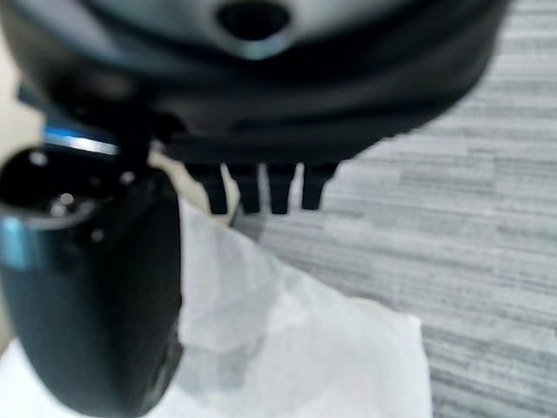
Where along the depth axis is the spot at pixel column 244, row 144, counting from the camera?
Answer:
It's roughly 7.0 cm from the lens.
Where along the depth axis is the spot at pixel column 126, row 257, counting from the camera?
Answer:
It's roughly 7.3 cm from the lens.
Where along the depth axis is the spot at pixel column 298, row 152, counting from the camera?
Answer:
It's roughly 7.5 cm from the lens.
